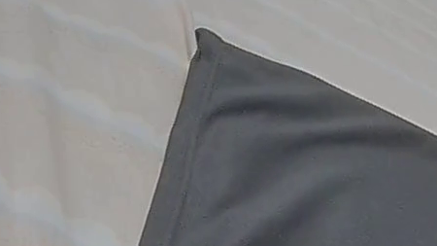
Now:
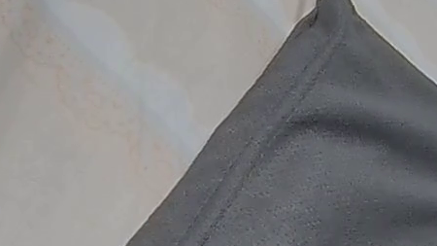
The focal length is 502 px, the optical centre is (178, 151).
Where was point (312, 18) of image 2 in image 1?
[198, 55]
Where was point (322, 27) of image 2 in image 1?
[205, 58]
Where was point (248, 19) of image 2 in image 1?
[161, 68]
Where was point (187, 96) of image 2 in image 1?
[147, 122]
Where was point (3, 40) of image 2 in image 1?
[43, 123]
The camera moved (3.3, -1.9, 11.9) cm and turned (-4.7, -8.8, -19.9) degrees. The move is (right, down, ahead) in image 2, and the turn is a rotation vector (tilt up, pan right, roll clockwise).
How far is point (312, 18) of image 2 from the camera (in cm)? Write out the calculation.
Match in image 1: (198, 55)
Lens distortion: too large to triangulate
Estimated depth ≈ 19.5 cm
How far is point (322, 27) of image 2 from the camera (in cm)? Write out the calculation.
Match in image 1: (205, 58)
Lens distortion: too large to triangulate
Estimated depth ≈ 19.3 cm
